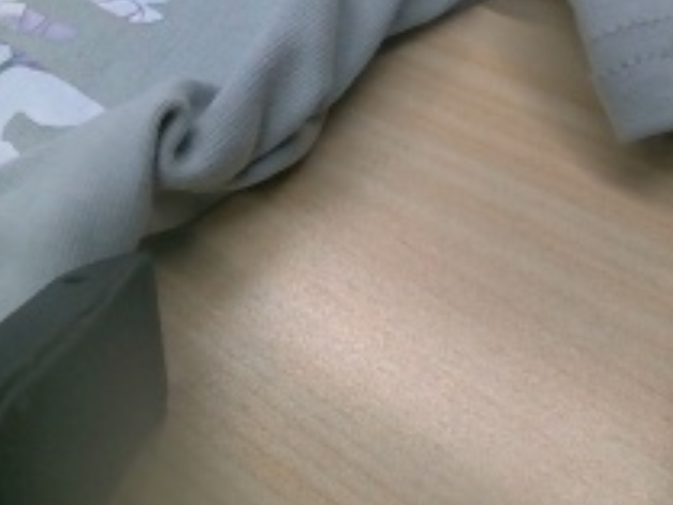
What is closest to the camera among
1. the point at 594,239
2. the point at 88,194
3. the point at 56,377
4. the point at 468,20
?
the point at 56,377

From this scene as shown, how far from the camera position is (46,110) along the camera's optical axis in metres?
0.126

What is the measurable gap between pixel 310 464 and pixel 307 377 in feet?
0.041

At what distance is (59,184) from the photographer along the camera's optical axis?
0.088 m

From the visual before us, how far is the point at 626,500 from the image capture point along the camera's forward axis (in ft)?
0.299

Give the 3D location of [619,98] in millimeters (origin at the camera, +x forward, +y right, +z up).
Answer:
(113, 47, 26)

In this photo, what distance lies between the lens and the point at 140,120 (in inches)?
3.54

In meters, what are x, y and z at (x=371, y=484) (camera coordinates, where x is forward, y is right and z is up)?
(0.095, 0.005, -0.031)

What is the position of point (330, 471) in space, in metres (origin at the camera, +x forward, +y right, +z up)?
(0.097, -0.001, -0.030)

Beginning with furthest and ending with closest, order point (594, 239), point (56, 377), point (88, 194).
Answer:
point (594, 239) > point (88, 194) > point (56, 377)

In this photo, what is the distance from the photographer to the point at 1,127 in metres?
0.125

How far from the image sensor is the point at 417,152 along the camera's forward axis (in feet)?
0.393

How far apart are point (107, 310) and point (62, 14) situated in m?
0.086

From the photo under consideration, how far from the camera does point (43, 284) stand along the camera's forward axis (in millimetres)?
85

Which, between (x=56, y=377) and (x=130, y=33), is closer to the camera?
(x=56, y=377)

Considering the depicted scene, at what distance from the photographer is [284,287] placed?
0.110 metres

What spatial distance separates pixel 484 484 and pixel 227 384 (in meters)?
0.039

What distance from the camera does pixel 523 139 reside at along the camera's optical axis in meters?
0.119

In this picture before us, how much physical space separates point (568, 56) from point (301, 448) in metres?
0.085

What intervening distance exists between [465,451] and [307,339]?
28mm

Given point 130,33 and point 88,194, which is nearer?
point 88,194

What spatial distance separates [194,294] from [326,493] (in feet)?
0.120

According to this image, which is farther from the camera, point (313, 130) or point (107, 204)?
point (313, 130)
